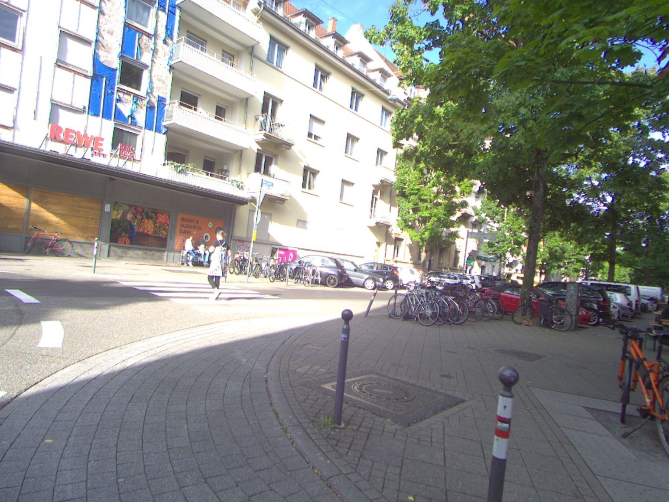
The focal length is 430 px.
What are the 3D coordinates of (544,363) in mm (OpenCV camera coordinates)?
(3613, 1861, 7391)

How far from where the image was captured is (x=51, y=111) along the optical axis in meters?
16.7

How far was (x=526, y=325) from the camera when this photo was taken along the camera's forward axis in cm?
1349

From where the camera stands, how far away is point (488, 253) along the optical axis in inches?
1750

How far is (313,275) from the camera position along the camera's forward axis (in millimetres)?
19390

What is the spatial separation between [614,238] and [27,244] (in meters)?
36.9

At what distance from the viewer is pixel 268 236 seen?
84.3 feet

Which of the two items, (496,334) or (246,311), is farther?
(496,334)

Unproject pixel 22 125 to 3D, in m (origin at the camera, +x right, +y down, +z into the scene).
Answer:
(-11.67, -4.49, 15.88)

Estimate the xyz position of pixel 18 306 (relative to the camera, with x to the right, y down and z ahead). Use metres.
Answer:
(-5.25, 0.89, 7.00)

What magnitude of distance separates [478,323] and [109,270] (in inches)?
479

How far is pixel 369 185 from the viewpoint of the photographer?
109ft

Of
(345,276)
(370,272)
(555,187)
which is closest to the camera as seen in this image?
(555,187)

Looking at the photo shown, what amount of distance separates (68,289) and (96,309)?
7.59 ft

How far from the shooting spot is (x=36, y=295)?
816 cm

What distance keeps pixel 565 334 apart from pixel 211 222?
17010 mm

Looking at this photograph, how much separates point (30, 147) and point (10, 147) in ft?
1.85

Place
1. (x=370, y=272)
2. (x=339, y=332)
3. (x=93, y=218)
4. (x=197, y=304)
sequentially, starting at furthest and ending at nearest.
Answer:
(x=370, y=272), (x=93, y=218), (x=197, y=304), (x=339, y=332)

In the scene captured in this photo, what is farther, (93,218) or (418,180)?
(418,180)

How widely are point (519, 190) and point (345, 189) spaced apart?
1604 cm

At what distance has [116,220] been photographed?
61.3 feet

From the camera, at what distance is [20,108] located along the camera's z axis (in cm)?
1579

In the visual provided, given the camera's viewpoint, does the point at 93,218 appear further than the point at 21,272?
Yes
